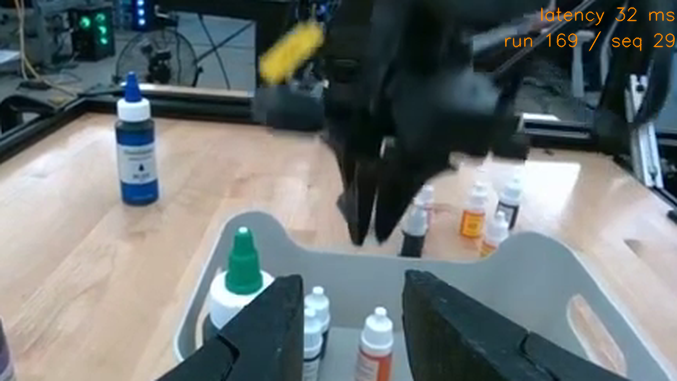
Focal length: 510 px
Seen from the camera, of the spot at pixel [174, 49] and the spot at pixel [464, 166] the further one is the spot at pixel [174, 49].
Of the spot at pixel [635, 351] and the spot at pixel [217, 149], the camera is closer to the spot at pixel [635, 351].
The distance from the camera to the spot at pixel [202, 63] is 138 inches.
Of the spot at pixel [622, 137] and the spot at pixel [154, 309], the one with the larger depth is the spot at pixel [622, 137].
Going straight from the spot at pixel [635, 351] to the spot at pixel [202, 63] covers 141 inches.
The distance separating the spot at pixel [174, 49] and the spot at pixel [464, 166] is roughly 124 inches.
